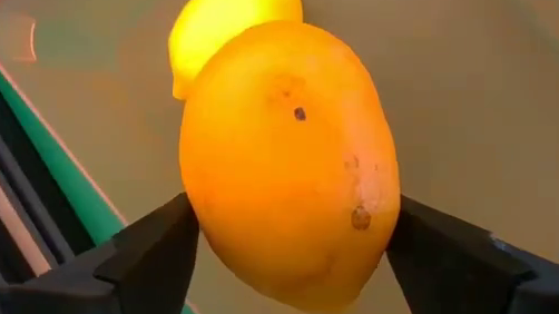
Input: How much distance separates the camera from the surface at (548, 72), in cm?
Output: 16cm
Input: camera to the surface at (200, 140) distance pls
Report lengths in cm.
Output: 9cm
Input: Estimate the distance that separates the surface at (471, 124) and the surface at (149, 189). Report lengths in cm.
Output: 15cm
Input: Going by depth from the camera, is the surface at (304, 146) the nearer one relative to the surface at (149, 189)? True or false?
Output: True
